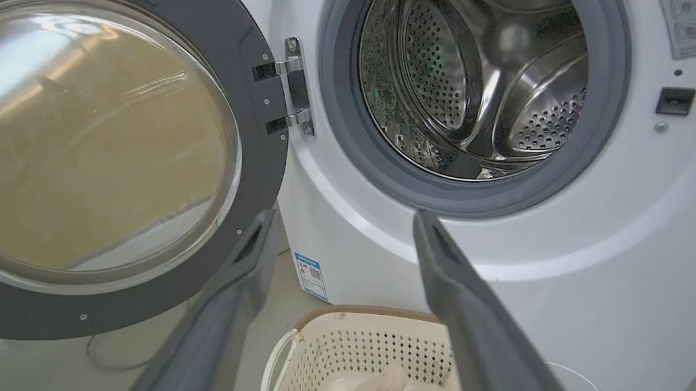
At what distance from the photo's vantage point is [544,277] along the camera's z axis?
1.263 ft

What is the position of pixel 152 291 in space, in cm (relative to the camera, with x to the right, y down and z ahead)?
(-27.0, 13.3, 44.3)

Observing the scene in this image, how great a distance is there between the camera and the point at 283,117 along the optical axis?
478mm

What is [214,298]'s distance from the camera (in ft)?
0.25

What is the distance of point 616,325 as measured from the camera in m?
0.36

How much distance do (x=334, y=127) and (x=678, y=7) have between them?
0.37 m

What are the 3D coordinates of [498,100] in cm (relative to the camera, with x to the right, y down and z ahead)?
(31.6, -20.1, 70.2)

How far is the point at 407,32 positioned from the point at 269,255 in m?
0.79

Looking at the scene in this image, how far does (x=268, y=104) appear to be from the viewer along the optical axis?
0.46m

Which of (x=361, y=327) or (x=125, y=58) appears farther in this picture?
(x=361, y=327)

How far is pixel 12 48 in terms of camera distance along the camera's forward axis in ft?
0.94

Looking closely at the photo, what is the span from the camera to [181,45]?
1.210 feet

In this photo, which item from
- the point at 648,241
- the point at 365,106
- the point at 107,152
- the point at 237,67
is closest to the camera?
the point at 648,241

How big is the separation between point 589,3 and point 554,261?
0.866 ft

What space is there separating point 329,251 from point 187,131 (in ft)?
1.07

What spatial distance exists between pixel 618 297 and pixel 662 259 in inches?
2.50

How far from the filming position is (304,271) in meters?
0.71

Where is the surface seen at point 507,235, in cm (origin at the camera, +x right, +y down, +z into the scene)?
(19.6, 5.0, 40.8)

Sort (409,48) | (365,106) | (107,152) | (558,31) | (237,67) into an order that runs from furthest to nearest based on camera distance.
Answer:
(409,48) → (558,31) → (365,106) → (237,67) → (107,152)

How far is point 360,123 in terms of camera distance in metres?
0.51

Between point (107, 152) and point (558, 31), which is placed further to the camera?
point (558, 31)

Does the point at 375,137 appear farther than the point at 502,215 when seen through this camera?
Yes

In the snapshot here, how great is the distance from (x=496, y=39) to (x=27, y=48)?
0.72 meters
